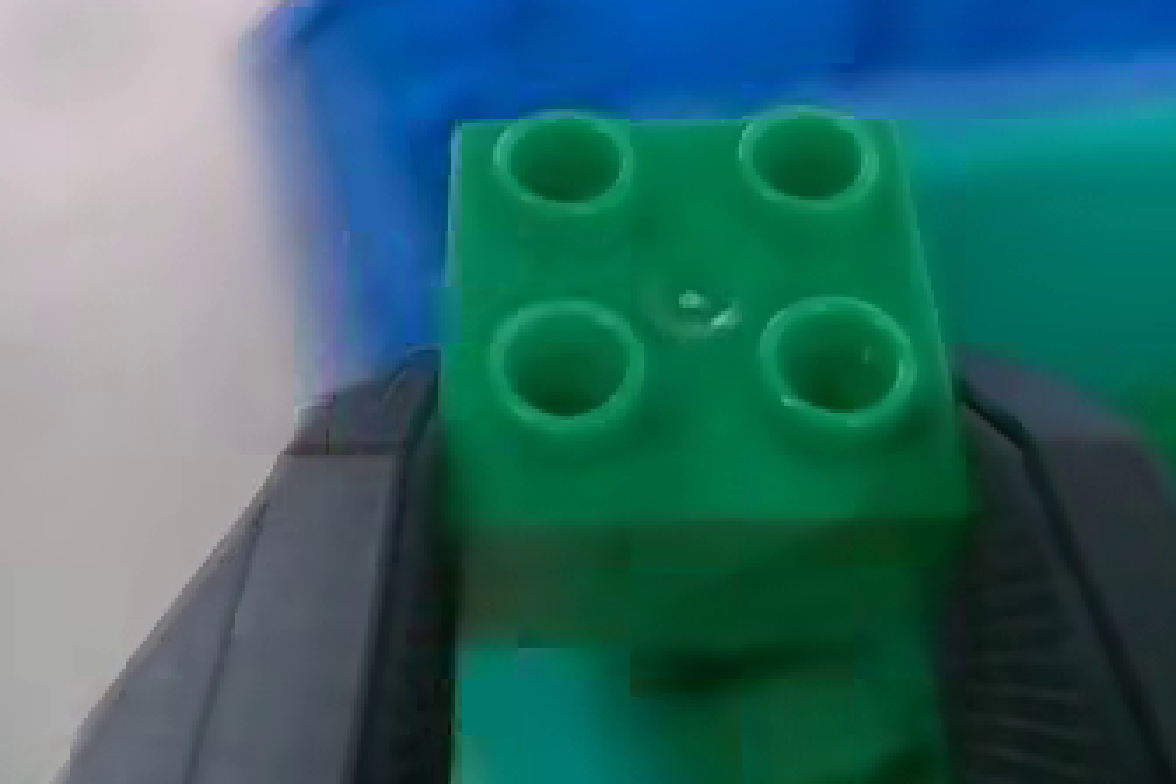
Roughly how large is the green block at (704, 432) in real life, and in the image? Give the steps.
Physical size ≈ 3.6 cm
Edges: (696, 123), (710, 648)
Apparent size = √((710 − 696)² + (648 − 123)²) = 525 px
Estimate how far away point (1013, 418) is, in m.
0.079
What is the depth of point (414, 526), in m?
0.071
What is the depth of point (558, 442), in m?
0.081
